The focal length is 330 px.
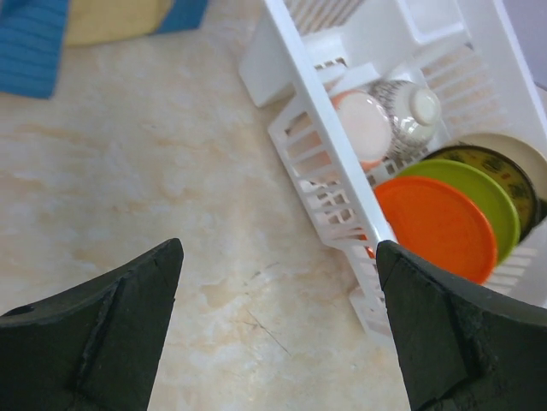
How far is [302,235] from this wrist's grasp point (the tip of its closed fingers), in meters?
0.257

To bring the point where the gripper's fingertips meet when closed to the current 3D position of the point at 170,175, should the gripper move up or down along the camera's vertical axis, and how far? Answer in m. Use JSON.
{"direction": "up", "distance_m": 0.051}

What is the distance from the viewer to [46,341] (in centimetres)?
6.5

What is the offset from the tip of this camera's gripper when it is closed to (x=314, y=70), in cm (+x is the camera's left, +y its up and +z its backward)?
(-2.8, 12.5, -11.2)

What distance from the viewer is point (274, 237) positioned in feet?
1.272

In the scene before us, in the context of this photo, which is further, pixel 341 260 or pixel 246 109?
pixel 341 260

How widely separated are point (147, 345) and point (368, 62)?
42.5cm

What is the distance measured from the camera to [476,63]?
42.2cm

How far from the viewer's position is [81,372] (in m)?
0.076

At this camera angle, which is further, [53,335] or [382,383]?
[382,383]

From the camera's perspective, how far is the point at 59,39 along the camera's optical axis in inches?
11.15

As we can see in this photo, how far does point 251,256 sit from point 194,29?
0.261 meters

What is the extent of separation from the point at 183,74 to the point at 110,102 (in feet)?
0.269

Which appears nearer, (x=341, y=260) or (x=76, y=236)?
(x=76, y=236)

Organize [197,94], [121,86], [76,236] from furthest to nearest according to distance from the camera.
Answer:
[197,94]
[121,86]
[76,236]

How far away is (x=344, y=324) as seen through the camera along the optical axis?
417 mm

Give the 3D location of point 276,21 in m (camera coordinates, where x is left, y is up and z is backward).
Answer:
(0.001, 0.140, -0.252)

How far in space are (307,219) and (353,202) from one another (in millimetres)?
144

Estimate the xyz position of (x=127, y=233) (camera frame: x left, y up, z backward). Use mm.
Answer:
(145, -26, -322)

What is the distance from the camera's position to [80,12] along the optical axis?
29.9 cm

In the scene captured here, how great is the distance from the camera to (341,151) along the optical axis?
261mm

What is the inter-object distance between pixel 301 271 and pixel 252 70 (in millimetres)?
231

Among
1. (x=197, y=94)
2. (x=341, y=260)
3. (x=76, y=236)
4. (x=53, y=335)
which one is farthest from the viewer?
(x=341, y=260)

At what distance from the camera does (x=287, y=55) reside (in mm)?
258

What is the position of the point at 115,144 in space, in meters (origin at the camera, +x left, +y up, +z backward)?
(0.159, 0.060, -0.325)

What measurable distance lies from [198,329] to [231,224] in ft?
0.370

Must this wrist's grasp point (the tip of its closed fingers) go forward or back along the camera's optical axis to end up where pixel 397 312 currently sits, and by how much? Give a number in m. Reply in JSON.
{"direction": "back", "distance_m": 0.026}
